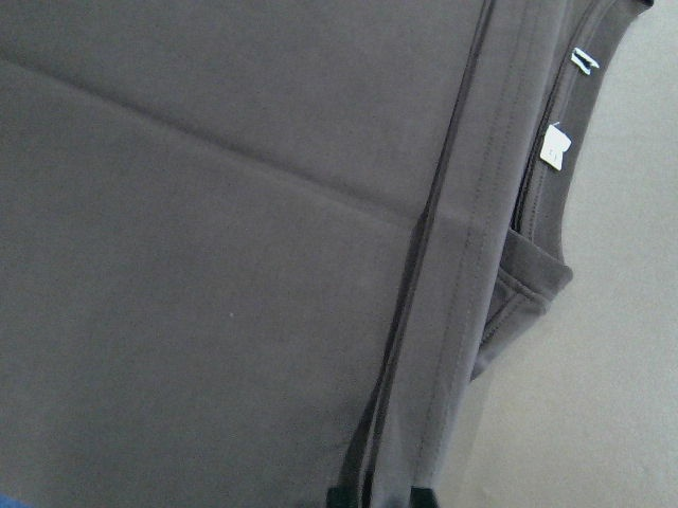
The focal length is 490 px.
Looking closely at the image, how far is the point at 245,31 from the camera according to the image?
0.219 metres

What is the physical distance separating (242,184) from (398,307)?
0.083 m

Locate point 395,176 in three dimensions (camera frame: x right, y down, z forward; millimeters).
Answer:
(24, -34, 216)

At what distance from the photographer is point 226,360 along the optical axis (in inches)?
7.22

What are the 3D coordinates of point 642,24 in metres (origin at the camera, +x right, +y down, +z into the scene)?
(0.167, -0.126, 0.269)

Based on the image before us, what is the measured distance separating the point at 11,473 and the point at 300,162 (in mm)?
154

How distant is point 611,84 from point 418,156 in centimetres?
11.7

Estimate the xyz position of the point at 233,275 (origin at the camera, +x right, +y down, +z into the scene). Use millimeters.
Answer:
(-42, 9, 193)

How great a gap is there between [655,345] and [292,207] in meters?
0.176

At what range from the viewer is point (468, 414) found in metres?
0.191

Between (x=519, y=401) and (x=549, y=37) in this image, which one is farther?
(x=549, y=37)

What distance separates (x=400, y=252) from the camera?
0.680ft

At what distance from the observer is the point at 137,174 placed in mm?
195

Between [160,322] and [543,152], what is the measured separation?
18.2 cm

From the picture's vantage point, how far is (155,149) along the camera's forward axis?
0.199 m

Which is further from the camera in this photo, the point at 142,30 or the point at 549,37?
the point at 549,37

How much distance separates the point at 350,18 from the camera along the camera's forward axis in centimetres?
23.2

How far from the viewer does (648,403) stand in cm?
21.6

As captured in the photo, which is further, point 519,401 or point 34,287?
point 519,401

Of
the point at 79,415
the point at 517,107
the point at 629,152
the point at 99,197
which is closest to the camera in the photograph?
the point at 79,415

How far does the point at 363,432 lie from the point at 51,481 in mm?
108

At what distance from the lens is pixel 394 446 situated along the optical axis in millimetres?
176

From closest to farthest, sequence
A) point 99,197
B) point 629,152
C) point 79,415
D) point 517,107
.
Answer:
point 79,415, point 99,197, point 517,107, point 629,152
